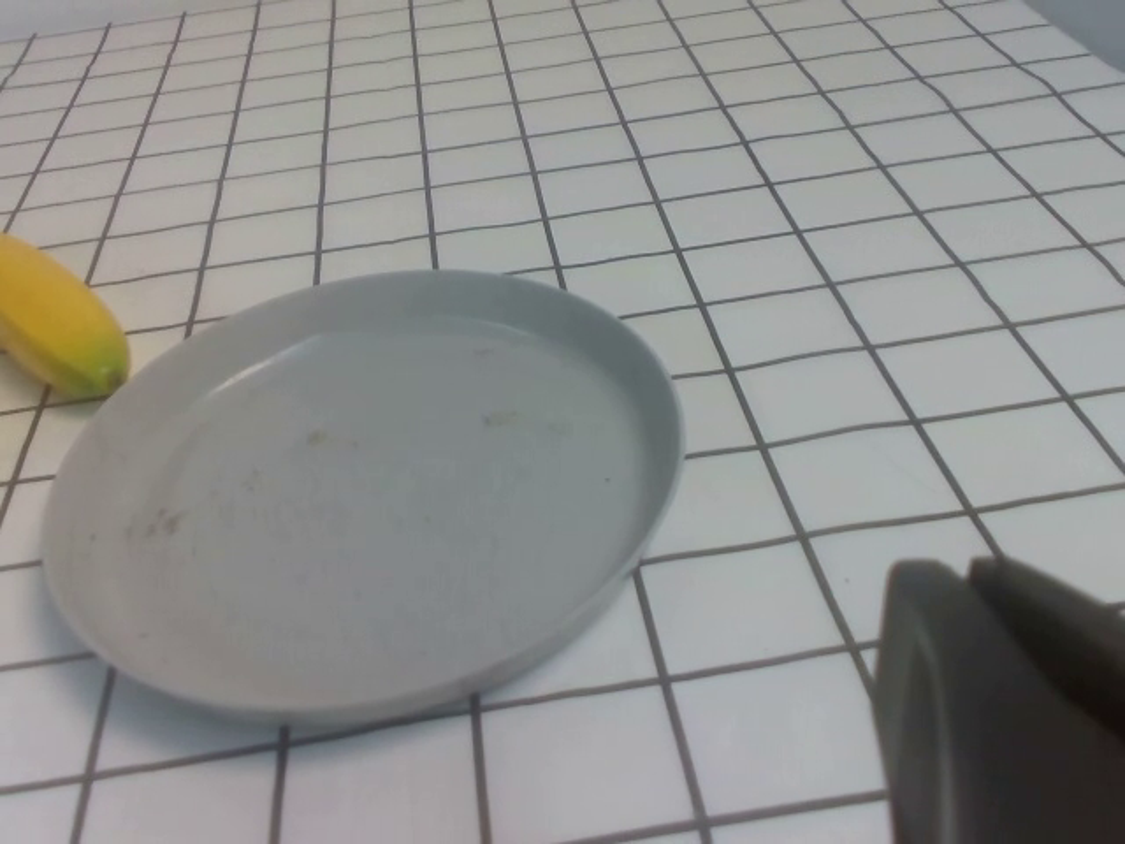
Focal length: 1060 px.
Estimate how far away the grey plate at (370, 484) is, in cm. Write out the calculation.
Physical size ≈ 19.0 cm
Edges: (44, 570), (680, 429)
Size in pixels = √((680 − 44)² + (570 − 429)²) = 651 px
Distance = focal length × physical size / size in pixels = 1060 × 19.0 / 651 = 30.9 cm
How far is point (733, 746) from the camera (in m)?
0.26
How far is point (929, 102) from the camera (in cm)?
51.3
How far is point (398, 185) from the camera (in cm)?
49.9
